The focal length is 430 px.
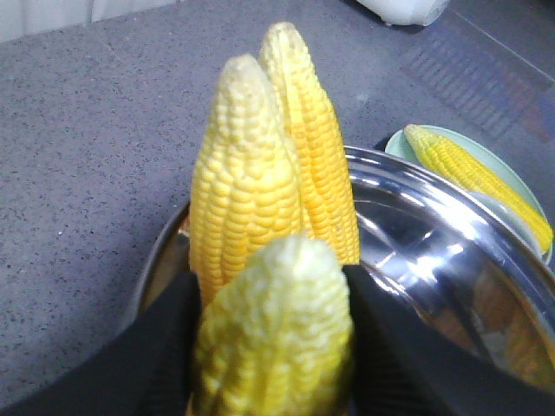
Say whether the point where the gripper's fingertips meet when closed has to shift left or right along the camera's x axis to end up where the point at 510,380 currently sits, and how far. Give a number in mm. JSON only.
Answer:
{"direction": "right", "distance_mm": 37}

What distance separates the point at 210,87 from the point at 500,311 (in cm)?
33.5

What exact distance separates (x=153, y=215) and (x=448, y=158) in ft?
0.982

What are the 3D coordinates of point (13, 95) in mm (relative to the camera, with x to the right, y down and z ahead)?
(-211, -78, 356)

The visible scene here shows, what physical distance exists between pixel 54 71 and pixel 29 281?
0.675 ft

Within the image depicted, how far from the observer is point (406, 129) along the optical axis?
468 mm

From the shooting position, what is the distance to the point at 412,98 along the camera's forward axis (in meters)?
0.577

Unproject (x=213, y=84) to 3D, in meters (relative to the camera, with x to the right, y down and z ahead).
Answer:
(-0.058, -0.112, 0.457)

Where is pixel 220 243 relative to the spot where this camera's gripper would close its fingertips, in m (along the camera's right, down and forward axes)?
(-0.016, -0.012, 0.026)

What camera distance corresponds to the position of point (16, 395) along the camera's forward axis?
23.6 centimetres

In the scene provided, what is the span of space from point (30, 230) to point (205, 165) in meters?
0.215

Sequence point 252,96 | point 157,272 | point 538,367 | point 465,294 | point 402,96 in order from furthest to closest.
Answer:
point 402,96 > point 465,294 > point 538,367 > point 157,272 > point 252,96

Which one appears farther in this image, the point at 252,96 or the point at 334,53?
the point at 334,53

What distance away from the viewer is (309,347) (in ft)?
0.282

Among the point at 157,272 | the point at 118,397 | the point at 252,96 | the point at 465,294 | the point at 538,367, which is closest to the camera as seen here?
the point at 118,397

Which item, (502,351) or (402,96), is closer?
(502,351)

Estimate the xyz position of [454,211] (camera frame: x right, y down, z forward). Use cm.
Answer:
(11.3, 1.3, 26.1)

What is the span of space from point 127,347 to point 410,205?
0.710 ft

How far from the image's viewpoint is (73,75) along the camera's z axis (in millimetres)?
393

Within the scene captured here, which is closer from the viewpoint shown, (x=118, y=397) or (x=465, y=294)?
(x=118, y=397)

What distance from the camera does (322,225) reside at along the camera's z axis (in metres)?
0.194

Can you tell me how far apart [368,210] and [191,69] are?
0.278m

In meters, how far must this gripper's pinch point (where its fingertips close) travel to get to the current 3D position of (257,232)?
0.025

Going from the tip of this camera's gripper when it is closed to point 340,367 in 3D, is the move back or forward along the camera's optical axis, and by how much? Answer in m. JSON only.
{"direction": "back", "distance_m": 0.029}

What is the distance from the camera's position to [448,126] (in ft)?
1.854

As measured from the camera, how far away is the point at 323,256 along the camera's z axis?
0.087 m

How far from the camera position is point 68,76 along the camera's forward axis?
390 millimetres
